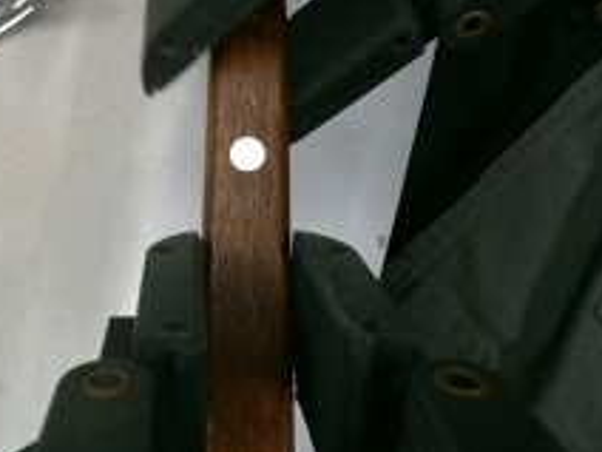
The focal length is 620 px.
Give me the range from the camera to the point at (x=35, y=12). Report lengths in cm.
Looks like 14.8 cm.
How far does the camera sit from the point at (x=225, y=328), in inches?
Estimated at 3.5 in.
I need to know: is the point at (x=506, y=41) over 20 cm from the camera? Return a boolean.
True
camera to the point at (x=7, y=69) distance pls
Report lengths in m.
It's about 0.144 m away.
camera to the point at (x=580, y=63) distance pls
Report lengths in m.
That's 0.265 m.
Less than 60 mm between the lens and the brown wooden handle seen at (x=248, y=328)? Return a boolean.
False
